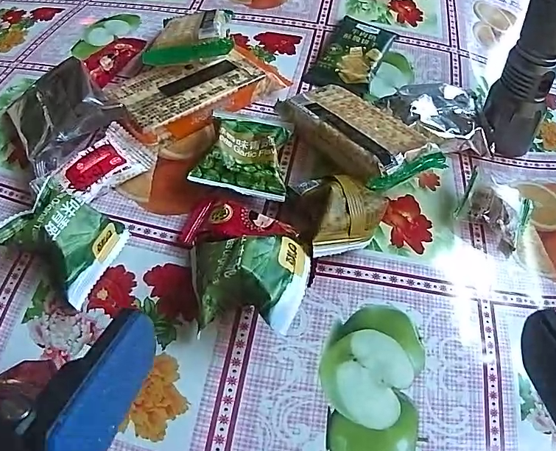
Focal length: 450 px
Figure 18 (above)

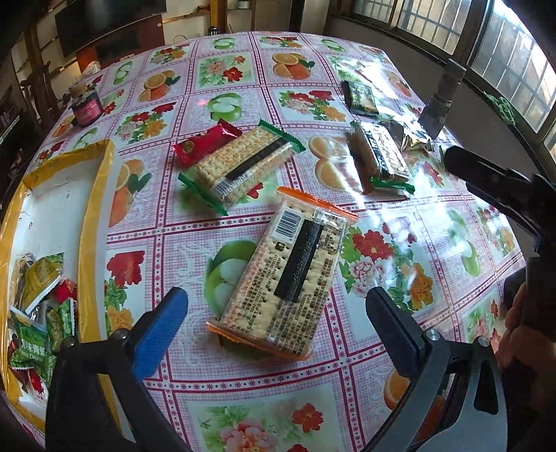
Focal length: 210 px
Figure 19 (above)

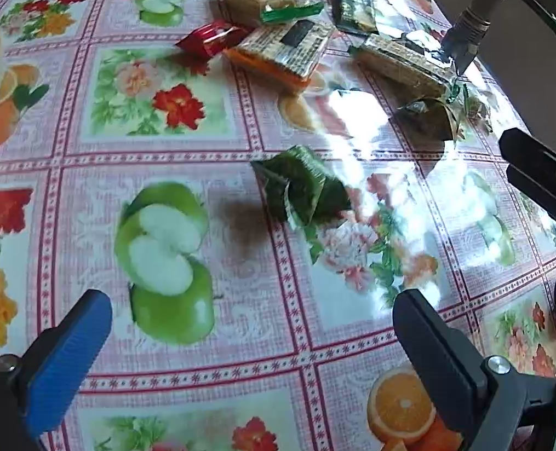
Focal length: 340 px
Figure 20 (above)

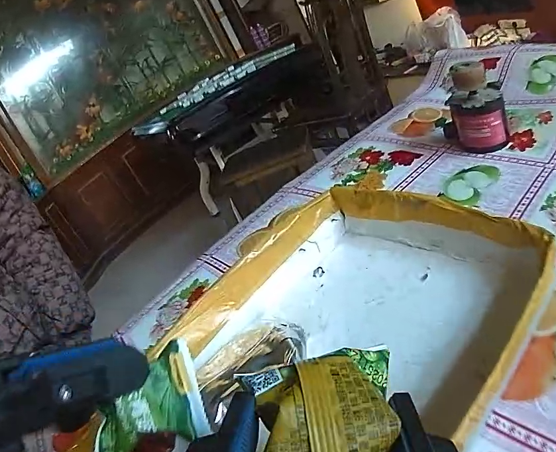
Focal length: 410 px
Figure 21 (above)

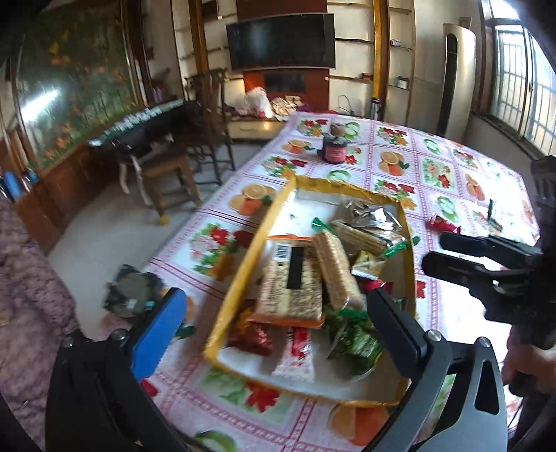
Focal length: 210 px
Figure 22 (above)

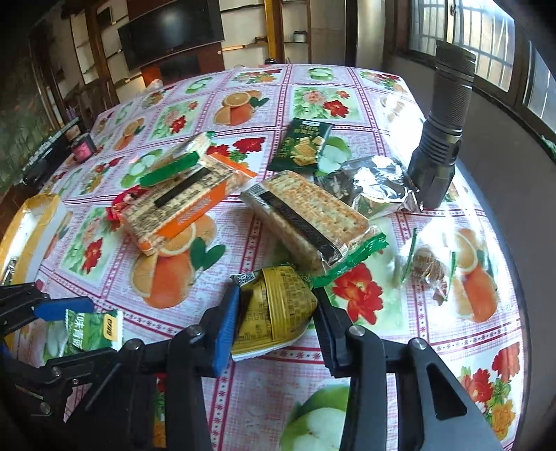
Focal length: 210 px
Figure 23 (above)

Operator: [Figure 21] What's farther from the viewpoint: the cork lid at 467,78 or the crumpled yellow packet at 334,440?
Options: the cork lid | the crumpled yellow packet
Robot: the cork lid
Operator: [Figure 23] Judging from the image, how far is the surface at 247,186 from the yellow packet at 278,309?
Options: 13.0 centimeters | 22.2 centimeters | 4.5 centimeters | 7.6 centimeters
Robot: 13.0 centimeters
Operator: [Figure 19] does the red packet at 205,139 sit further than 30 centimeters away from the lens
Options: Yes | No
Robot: No
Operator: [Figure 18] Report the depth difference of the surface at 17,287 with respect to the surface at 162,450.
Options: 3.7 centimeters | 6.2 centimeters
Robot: 3.7 centimeters
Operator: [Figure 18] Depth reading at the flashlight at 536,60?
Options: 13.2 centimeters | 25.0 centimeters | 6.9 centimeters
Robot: 25.0 centimeters
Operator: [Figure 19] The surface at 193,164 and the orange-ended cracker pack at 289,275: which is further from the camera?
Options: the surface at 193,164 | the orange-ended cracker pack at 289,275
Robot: the surface at 193,164
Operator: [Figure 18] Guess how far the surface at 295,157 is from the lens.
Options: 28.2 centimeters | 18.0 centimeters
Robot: 28.2 centimeters
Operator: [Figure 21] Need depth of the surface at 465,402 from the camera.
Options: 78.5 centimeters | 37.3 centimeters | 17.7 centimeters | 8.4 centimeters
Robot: 17.7 centimeters
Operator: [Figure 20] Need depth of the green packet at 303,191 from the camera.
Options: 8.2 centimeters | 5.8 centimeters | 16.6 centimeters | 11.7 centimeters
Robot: 16.6 centimeters
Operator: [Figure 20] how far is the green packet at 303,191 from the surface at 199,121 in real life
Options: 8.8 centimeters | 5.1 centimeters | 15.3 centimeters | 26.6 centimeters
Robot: 8.8 centimeters
